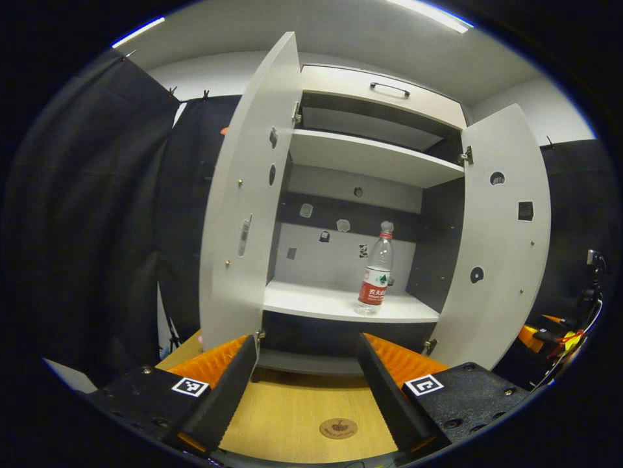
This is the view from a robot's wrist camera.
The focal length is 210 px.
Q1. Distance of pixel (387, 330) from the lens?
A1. 636 millimetres

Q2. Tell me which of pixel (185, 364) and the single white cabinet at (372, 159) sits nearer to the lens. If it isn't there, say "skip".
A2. pixel (185, 364)

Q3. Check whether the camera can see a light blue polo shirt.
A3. no

